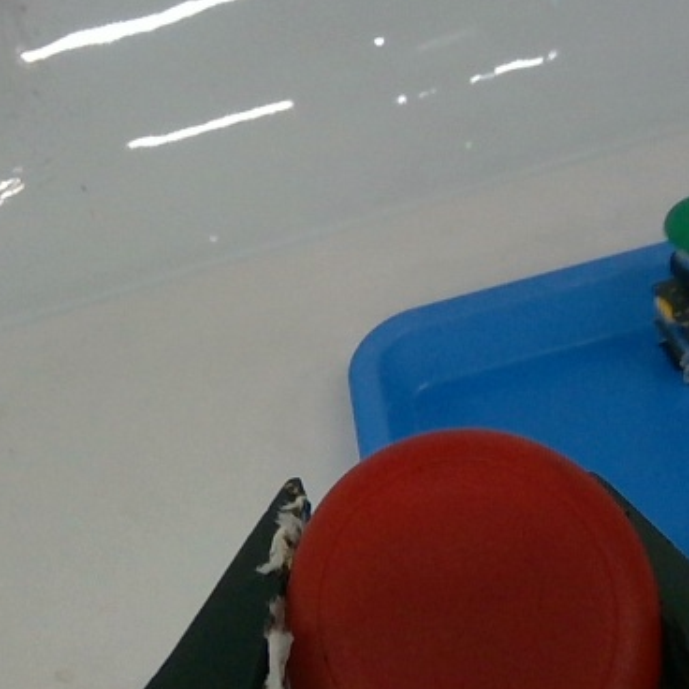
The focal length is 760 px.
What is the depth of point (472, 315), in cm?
34.2
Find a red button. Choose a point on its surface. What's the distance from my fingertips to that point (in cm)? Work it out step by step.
Where the fingertips would meet: pixel (440, 508), depth ≈ 10.0 cm
Red button: pixel (474, 598), depth ≈ 7.2 cm
Forward = object depth − fingertip depth = 7.2 − 10.0 = -2.8 cm
Right of the fingertips ≈ 0.1 cm
Down from the fingertips ≈ 0.2 cm
Distance = √(forward² + right² + down²) = √((-2.8)² + 0.1² + 0.2²) = 2.8 cm
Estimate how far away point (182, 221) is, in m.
0.478
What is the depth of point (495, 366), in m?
0.352
